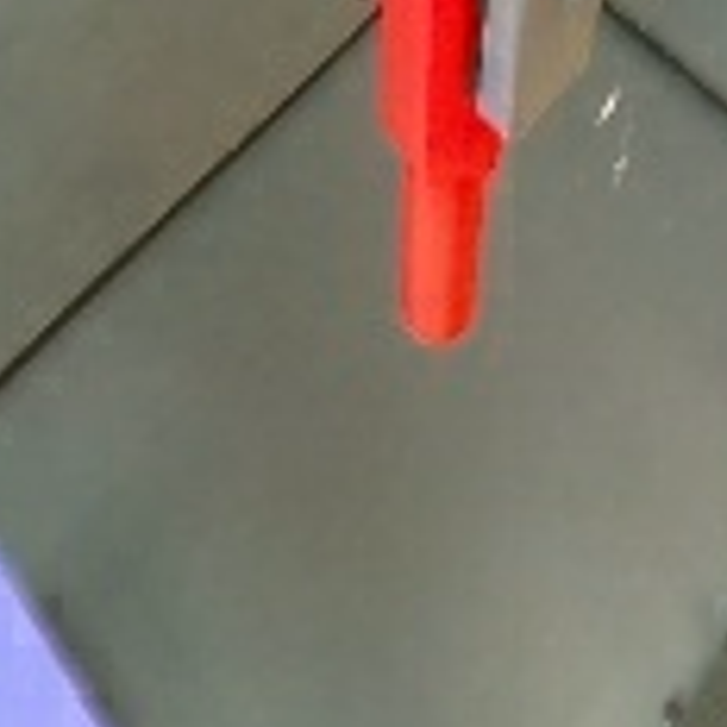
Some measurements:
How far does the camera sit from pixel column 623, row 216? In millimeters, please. roughly 456 millimeters
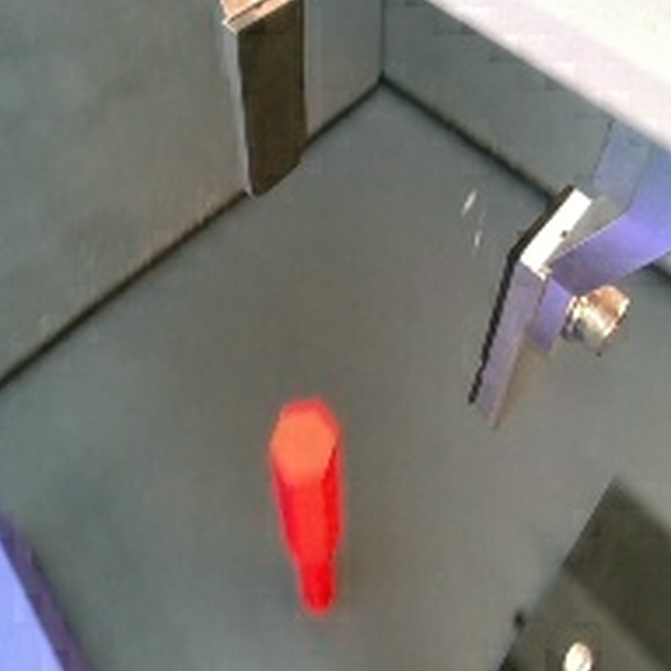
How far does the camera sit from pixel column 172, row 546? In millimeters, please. roughly 266 millimeters
